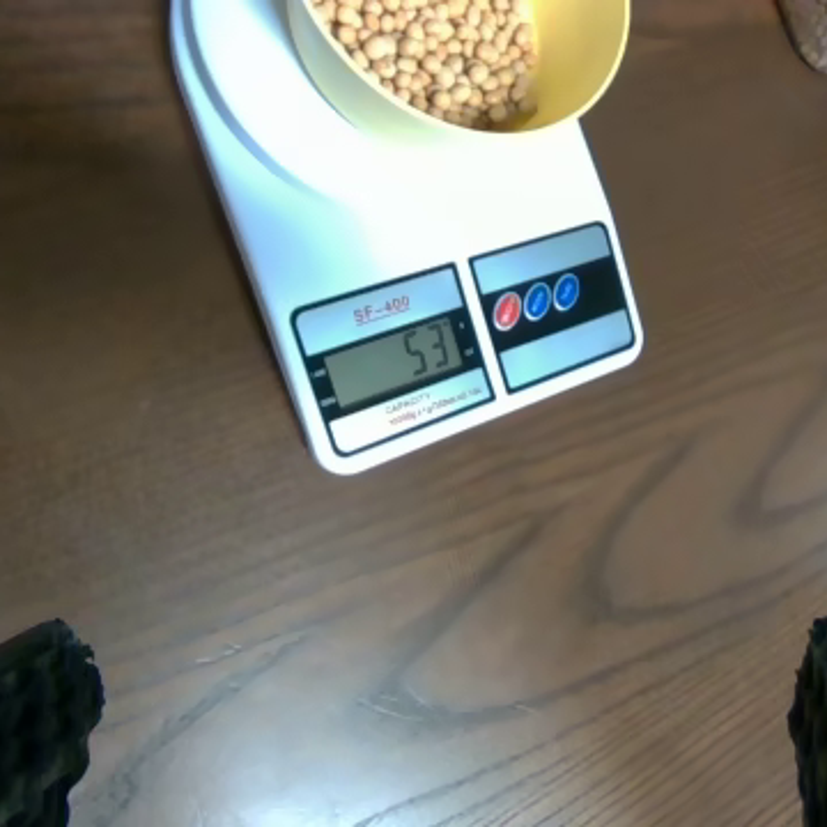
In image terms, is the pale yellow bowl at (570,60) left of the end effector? no
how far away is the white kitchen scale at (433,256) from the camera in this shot 28.2 cm, roughly.
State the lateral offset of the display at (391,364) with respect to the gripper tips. For the display at (391,364): 2.2 cm left.
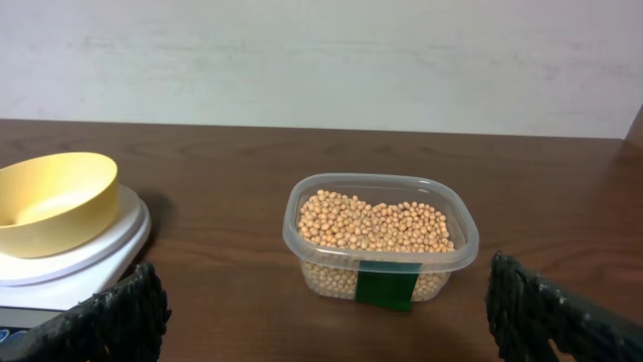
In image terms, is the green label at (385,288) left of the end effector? no
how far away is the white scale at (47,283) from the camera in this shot 27.6 cm, roughly.
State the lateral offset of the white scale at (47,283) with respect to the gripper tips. For the white scale at (47,283): 23.2 cm left.
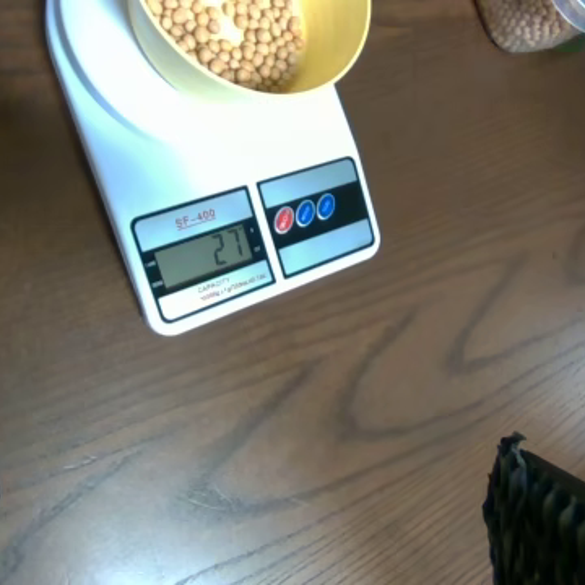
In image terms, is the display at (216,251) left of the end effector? yes
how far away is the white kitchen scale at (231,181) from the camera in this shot 28.2 cm, roughly.
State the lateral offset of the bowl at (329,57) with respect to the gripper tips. For the bowl at (329,57): 4.2 cm right.
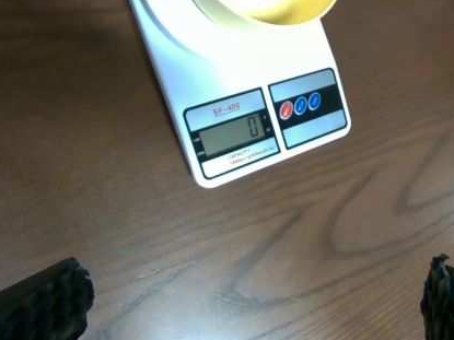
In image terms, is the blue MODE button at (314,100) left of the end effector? no
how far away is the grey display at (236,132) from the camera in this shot 27.7 cm, roughly.
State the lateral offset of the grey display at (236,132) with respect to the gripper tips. For the grey display at (236,132): 1.8 cm left.
